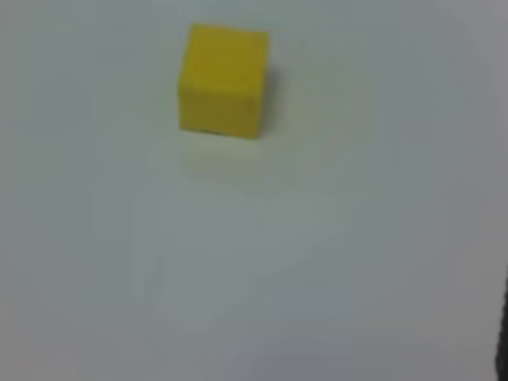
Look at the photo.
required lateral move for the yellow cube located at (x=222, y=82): right
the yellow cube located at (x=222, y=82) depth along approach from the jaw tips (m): 0.26
